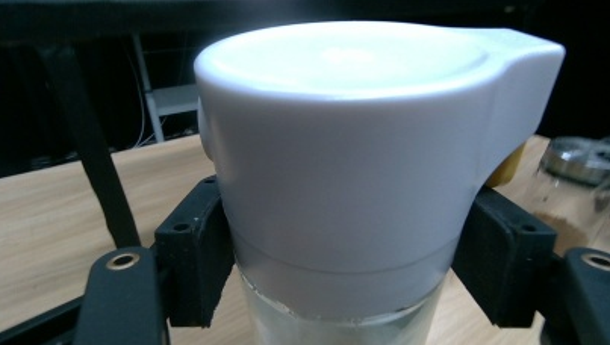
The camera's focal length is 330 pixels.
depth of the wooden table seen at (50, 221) The distance from the camera to the wooden table seen at (50, 221) is 35.6 centimeters.
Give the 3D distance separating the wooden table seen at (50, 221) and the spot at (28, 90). Straight-line distance, the wooden table seen at (50, 221) to the spot at (28, 90): 176.3 centimeters.
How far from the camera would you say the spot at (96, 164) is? Looking through the camera, the spot at (96, 164) is about 17.6 centimeters away.
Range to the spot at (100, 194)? The range from the camera to the spot at (100, 194) is 18.4 centimeters.
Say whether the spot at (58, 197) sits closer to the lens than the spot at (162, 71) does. Yes
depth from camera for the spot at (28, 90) Measured from the camera, the spot at (28, 90) is 163.7 centimeters away.
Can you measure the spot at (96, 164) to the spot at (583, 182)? Measured in 3D, the distance from the spot at (96, 164) to the spot at (583, 182) is 33.4 centimeters.
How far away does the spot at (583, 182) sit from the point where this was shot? The spot at (583, 182) sits 24.9 centimeters from the camera.
